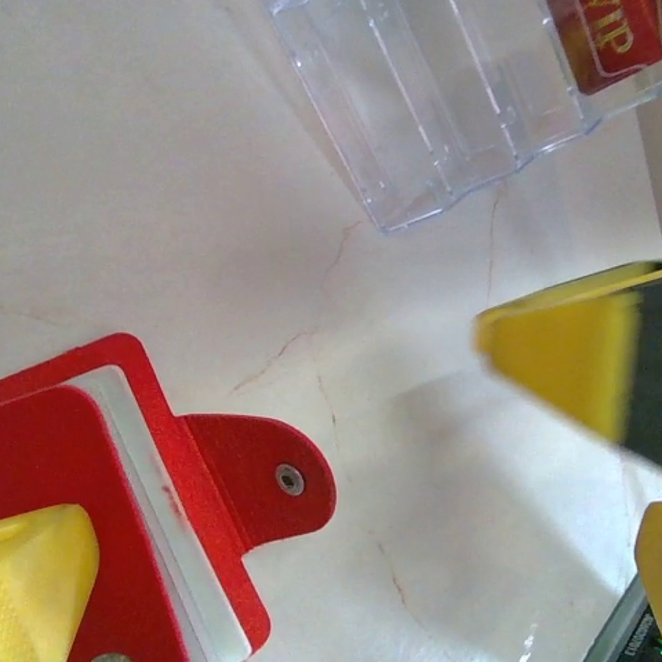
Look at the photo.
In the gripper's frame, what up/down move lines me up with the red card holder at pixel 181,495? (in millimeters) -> Move 35 millimeters down.
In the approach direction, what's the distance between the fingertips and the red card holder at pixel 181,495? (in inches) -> I'd say 1.8 inches.
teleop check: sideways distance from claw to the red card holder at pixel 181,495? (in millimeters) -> 50 millimeters to the left.
